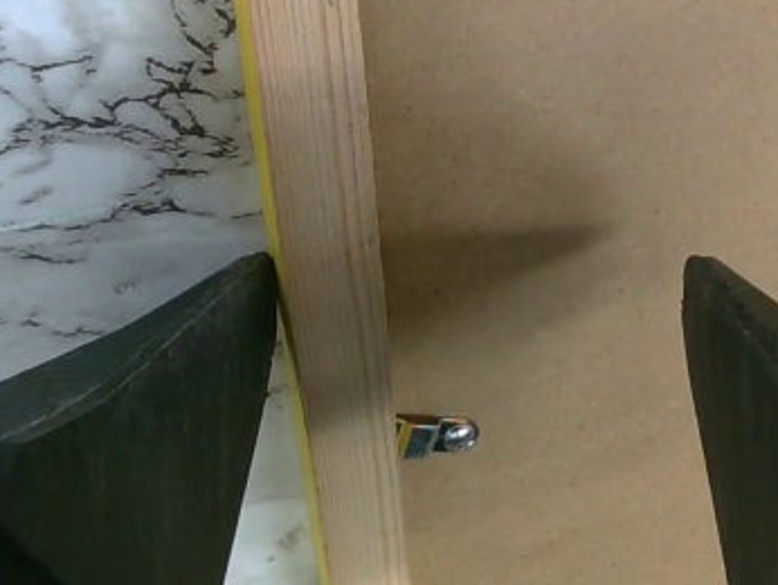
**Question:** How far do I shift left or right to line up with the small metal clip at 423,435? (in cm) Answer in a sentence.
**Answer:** Lining my fingers up with the small metal clip at 423,435 takes a sideways move of 1.1 cm left.

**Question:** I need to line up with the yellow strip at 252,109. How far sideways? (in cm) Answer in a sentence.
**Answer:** The horizontal offset in the image from the tool tip to the yellow strip at 252,109 is 3.3 cm left.

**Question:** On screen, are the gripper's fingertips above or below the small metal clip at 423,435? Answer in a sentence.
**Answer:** The gripper's fingertips appear above the small metal clip at 423,435 in the picture.

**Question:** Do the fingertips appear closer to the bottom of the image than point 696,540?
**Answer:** No.

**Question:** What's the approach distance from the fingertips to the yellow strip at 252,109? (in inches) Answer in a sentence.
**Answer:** Measured along the approach axis, the fingertips are short of the yellow strip at 252,109 by 0.4 in.

